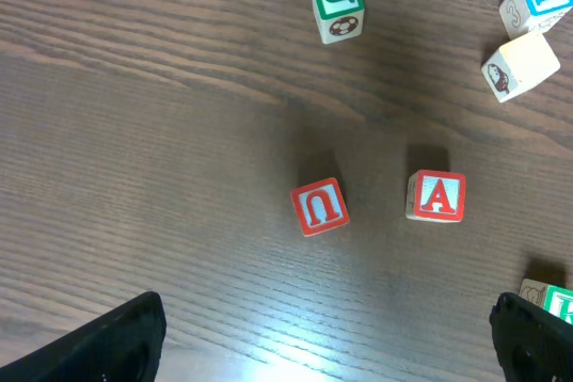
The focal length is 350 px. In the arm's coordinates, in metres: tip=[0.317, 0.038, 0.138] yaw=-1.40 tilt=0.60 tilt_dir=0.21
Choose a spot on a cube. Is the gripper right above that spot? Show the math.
Cube: at (316, 199)
Where the gripper would land: (327, 268)
Gap right in the image ≈ -0.007 m
Gap up in the image ≈ 0.045 m
Image right, in the arm's axes = (cos(yaw), sin(yaw)) = (cos(-1.40), sin(-1.40)) = (0.170, -0.985)
Image up, in the arm's axes = (-sin(yaw), cos(yaw)) = (0.985, 0.170)
Move = gap right × image right + gap up × image up = -0.007 × (0.170, -0.985) + 0.045 × (0.985, 0.170) = (0.043, 0.015) m
Goal = tip + move = (0.317, 0.038) + (0.043, 0.015) = (0.360, 0.053) m
Distance to move = √(0.043² + 0.015²) = 0.046 m
Lined up (within 0.02 m)? 0.046 ≥ 0.02, so no
